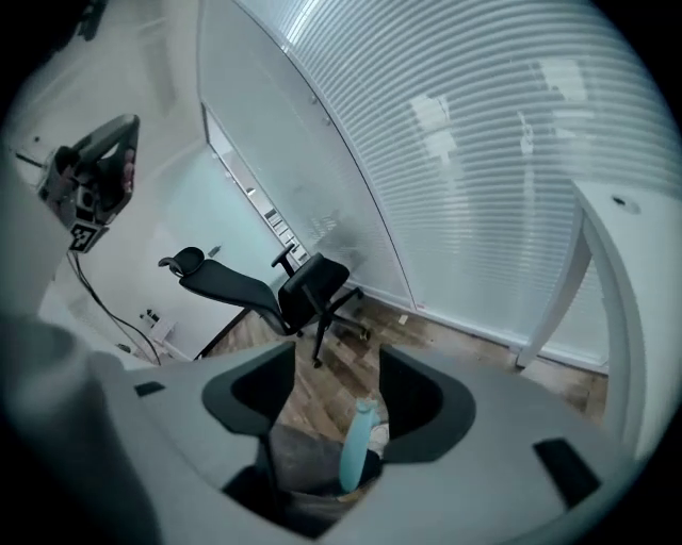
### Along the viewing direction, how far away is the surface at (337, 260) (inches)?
49 inches from the camera.

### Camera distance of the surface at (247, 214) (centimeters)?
The depth is 192 centimeters.

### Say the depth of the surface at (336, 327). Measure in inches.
It's about 46 inches away.

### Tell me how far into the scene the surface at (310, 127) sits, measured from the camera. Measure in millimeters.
Roughly 534 millimeters from the viewpoint.

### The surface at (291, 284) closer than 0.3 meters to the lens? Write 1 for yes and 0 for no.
0

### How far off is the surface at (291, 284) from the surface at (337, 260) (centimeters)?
About 60 centimeters.

